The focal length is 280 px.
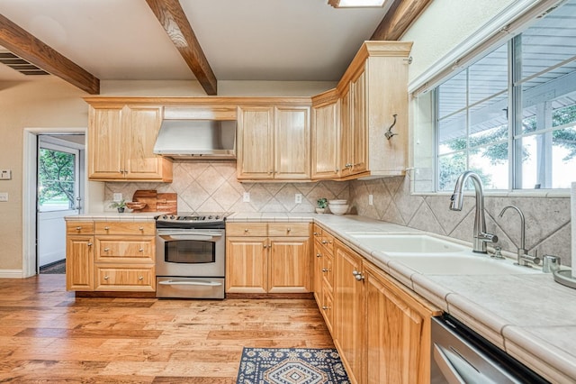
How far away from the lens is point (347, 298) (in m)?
1.64

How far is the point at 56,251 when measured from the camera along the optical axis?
475 cm

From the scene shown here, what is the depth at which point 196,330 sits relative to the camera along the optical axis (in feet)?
7.70

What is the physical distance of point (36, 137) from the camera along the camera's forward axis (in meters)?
3.85

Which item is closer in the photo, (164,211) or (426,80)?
(426,80)

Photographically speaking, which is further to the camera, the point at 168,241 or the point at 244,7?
the point at 168,241

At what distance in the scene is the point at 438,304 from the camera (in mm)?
788

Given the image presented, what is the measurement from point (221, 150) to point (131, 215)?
1205 millimetres

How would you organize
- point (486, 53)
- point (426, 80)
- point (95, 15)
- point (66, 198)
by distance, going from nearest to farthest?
point (486, 53)
point (426, 80)
point (95, 15)
point (66, 198)

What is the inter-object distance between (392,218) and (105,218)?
9.50 feet

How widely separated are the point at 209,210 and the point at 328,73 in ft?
7.47

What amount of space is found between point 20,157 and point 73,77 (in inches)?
58.0

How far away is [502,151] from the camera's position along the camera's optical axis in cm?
145

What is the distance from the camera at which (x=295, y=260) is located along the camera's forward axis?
2.98 m

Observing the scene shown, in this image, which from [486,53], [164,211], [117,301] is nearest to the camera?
[486,53]

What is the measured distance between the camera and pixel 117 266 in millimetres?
2998

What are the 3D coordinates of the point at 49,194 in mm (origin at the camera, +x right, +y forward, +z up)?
(-4082, 4797, -38)

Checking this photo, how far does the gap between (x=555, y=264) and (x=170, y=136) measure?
3276 mm

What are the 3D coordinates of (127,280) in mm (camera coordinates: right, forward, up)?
(-1713, 2994, -945)

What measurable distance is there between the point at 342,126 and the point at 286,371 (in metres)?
2.28

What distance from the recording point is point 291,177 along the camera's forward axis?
10.8ft

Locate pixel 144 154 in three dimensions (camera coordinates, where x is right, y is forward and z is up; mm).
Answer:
(-1690, 3307, 440)

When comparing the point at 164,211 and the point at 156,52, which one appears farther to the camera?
the point at 164,211
